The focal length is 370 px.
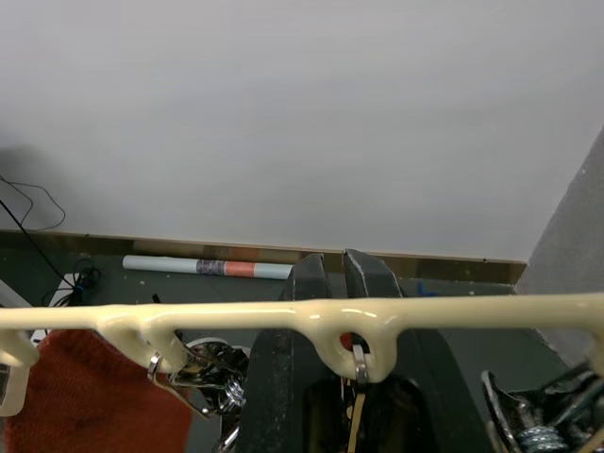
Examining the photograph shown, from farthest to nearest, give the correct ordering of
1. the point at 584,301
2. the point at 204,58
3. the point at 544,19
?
the point at 204,58, the point at 544,19, the point at 584,301

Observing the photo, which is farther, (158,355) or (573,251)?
(573,251)

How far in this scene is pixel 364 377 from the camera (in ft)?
0.20

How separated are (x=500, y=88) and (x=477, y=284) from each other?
561mm

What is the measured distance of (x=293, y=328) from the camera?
0.198 feet

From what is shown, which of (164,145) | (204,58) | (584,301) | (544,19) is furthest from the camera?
(164,145)

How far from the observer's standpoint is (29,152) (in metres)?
0.95

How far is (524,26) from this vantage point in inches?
22.86

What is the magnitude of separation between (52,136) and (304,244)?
0.70m

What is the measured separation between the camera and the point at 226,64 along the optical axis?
0.70 metres

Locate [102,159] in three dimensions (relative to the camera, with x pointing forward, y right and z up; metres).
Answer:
(0.926, -0.507, 0.164)

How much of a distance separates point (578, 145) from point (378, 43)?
43.7 cm

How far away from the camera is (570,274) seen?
0.78 m

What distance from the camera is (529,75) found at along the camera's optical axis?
2.070ft

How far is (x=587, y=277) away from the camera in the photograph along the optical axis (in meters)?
0.74

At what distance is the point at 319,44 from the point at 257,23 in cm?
11.4

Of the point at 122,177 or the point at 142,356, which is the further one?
the point at 122,177

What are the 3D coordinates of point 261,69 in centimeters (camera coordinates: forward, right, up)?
(69.8, -7.7, 29.5)

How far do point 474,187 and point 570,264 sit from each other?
0.849 ft

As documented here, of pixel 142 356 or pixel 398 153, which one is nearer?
pixel 142 356

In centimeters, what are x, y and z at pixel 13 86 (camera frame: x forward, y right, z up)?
(81.7, -64.9, 31.0)

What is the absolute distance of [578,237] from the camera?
0.75 m

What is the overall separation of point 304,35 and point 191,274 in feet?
2.59
